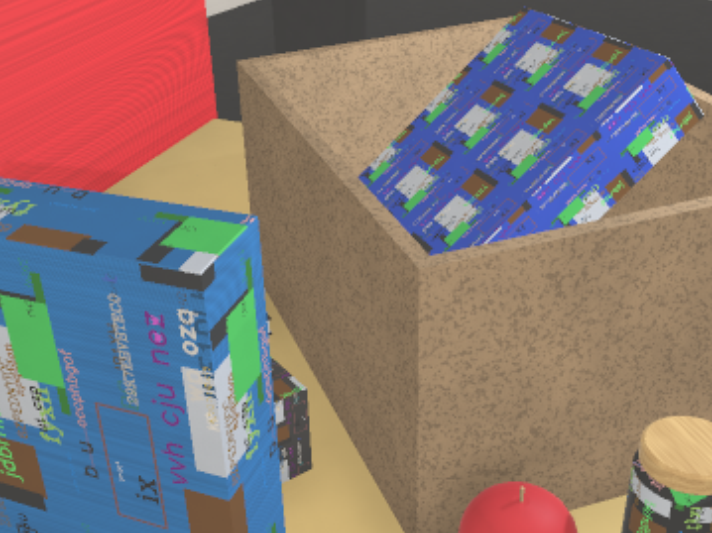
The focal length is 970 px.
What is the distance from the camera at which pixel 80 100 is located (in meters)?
1.083

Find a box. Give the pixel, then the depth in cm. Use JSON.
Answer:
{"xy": [532, 137], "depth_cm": 67.8}

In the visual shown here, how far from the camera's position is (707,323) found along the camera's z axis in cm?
63.7

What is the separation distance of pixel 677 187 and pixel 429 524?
0.342 m

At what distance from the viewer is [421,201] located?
2.341 feet

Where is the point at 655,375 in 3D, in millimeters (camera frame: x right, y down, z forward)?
(193, 71, 643)

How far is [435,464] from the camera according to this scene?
611 millimetres

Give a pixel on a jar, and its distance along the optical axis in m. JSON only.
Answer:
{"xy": [681, 510], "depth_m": 0.563}

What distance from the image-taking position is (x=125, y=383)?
0.445 meters

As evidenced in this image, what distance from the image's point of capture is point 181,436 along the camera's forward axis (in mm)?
449

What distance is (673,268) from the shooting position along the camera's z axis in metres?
0.602

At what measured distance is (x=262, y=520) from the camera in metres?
0.504

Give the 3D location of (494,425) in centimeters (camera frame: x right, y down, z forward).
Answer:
(8.6, 10.0, 61.3)
